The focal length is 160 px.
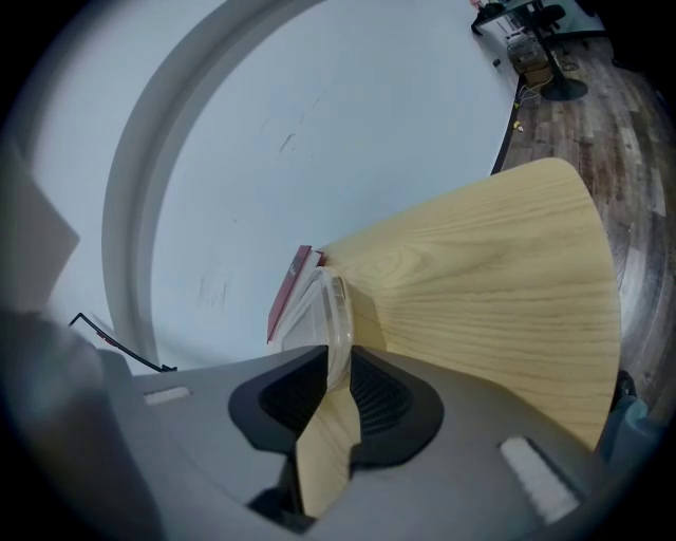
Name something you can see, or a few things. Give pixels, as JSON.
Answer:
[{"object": "thin transparent wall", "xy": [325, 306]}]

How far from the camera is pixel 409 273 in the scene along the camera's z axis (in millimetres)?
143

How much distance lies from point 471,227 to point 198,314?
883 millimetres

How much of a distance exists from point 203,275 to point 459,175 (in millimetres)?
957

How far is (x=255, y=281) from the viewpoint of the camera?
0.561 metres

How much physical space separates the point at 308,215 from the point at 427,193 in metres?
0.430

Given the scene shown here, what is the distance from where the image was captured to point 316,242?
21.87 inches

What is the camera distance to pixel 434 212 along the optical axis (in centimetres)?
14.6

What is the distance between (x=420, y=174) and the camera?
484mm

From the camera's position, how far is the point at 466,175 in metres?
0.379

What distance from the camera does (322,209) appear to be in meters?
0.516

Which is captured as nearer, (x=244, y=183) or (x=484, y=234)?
(x=484, y=234)

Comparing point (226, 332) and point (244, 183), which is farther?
point (226, 332)

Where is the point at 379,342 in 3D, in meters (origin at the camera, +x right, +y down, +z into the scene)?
(0.036, 0.070, 0.139)

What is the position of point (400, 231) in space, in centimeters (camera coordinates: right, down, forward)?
(7.2, -4.3, 18.2)

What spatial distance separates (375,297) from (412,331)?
0.061 m

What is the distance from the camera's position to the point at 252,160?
1.322 ft

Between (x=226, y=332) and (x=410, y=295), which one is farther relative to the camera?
(x=226, y=332)
